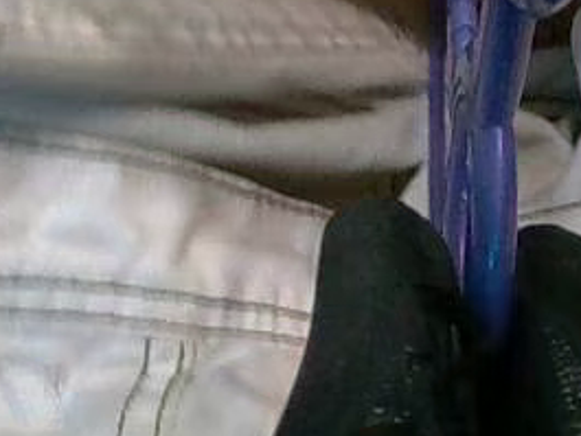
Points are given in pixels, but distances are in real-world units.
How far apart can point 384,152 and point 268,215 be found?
0.03m

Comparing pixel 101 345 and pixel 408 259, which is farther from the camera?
pixel 101 345

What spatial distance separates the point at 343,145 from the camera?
19.9 cm

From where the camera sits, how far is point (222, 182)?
0.625 ft

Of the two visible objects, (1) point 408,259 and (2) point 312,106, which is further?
(2) point 312,106

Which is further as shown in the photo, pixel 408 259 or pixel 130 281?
pixel 130 281

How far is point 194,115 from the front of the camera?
191 mm

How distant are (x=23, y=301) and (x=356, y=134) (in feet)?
0.25

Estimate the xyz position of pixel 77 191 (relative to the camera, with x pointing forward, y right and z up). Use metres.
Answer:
(0.181, -0.041, 0.005)

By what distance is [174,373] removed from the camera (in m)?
0.17

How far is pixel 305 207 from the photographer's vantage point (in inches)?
7.70

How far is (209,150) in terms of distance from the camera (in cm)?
19.1

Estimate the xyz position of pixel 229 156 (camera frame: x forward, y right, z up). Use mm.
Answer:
(193, -13, 13)

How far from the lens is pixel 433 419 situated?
62 millimetres

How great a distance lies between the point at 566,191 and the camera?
18.8cm

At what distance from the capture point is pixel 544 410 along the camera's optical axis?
6.5 centimetres

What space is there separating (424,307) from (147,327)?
10.9cm

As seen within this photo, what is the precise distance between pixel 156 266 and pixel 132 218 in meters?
0.01

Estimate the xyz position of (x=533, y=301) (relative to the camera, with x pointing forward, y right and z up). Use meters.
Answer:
(0.075, 0.021, -0.007)

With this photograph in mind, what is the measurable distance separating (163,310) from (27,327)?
0.03 m

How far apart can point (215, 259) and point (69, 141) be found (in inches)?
1.51
